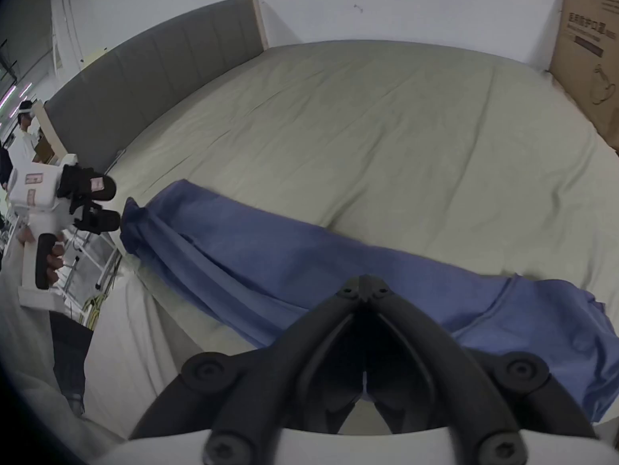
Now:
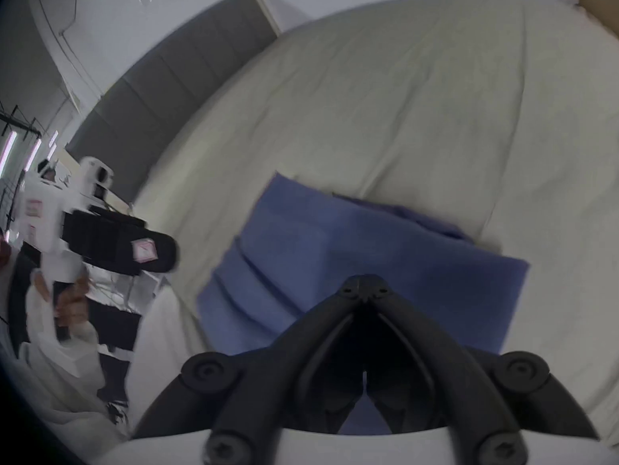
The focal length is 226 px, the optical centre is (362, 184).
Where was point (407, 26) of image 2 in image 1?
[387, 71]
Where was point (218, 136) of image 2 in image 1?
[197, 136]
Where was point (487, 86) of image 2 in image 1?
[445, 139]
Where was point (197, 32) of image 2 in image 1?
[193, 27]
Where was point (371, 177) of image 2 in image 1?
[340, 200]
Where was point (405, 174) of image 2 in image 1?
[368, 201]
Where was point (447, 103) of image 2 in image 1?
[410, 148]
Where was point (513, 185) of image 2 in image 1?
[453, 220]
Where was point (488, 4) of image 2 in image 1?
[463, 61]
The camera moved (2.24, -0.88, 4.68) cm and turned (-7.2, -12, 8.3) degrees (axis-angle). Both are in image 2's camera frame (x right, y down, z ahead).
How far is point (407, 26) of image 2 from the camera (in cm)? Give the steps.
In image 1: (387, 71)
Lens distortion: too large to triangulate
Depth ≈ 46.7 cm
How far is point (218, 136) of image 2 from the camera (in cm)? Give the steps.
In image 1: (197, 136)
Lens distortion: too large to triangulate
Depth ≈ 44.8 cm
